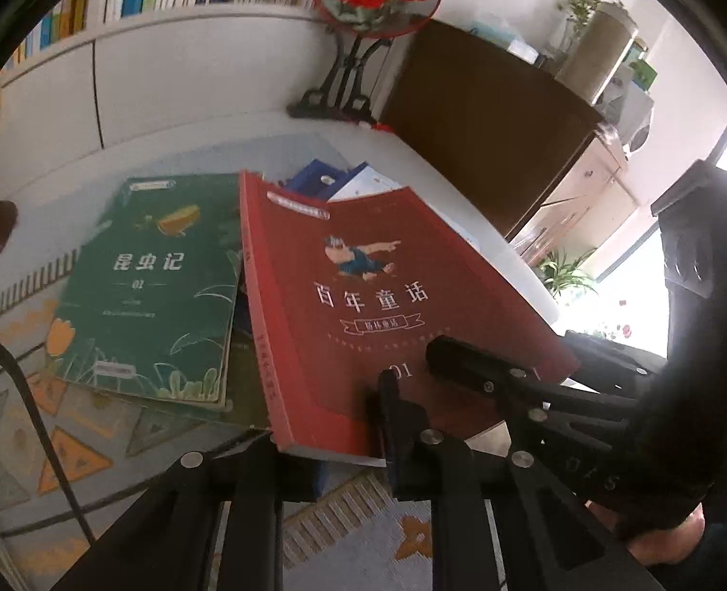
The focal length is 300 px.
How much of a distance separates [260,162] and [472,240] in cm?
26.9

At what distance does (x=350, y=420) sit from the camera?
9.6 cm

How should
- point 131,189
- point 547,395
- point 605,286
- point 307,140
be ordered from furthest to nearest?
point 605,286 > point 307,140 > point 131,189 > point 547,395

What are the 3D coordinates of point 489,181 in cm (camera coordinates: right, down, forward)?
(19.9, -18.0, 41.1)

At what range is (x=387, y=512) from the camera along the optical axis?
155mm

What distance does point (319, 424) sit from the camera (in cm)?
8.2

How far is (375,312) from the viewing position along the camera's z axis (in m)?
0.167

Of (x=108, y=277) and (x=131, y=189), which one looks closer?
(x=108, y=277)

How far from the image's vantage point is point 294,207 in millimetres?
205

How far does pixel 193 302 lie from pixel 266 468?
14.6 centimetres

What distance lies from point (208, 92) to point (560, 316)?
1.926ft

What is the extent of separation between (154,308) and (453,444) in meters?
0.194

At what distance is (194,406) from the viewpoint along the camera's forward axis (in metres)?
0.153

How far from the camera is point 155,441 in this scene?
0.133 metres

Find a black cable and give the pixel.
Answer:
(37, 416)

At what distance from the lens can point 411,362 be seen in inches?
5.74

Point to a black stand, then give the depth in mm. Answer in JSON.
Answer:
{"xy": [349, 80], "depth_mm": 394}

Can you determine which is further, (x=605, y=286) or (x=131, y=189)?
(x=605, y=286)

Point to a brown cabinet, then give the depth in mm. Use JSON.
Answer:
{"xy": [479, 127], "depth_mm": 387}

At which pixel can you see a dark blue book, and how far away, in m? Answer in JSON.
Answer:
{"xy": [320, 175], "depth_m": 0.307}

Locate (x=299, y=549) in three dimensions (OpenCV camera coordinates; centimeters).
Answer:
(-3.8, 15.3, 12.6)

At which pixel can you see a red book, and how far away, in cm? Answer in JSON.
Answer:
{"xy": [383, 291], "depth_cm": 18.2}

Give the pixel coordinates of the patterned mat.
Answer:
[70,464]
